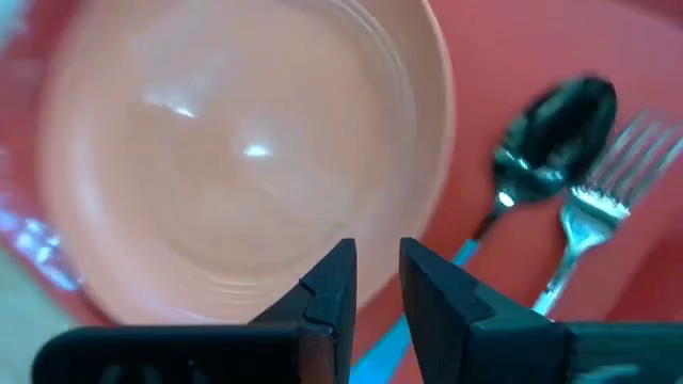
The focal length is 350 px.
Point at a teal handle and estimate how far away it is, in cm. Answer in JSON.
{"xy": [370, 366], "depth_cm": 18.8}
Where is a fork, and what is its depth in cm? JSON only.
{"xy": [632, 164], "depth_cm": 16.4}
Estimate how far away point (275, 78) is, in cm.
22.1
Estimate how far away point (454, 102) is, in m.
0.190
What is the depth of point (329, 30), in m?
0.215
